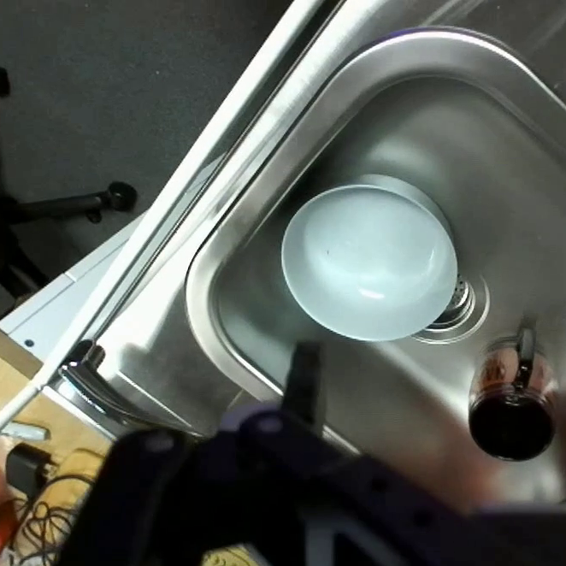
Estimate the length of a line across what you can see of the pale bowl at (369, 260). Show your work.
Real size: about 17.3 cm
Edge pixels: (340, 185), (399, 337)
Size in pixels = sqrt((399 - 340)^2 + (337 - 185)^2) = 163 px
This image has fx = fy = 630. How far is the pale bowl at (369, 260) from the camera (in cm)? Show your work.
Distance from the camera = focal length * real size / size in pixels = 630 * 17.3 / 163 = 66.9 cm
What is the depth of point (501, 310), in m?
0.70
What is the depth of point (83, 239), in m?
1.51
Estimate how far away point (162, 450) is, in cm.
10.6
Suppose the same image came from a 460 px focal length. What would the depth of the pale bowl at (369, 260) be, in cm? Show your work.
Distance from the camera = focal length * real size / size in pixels = 460 * 17.3 / 163 = 48.8 cm
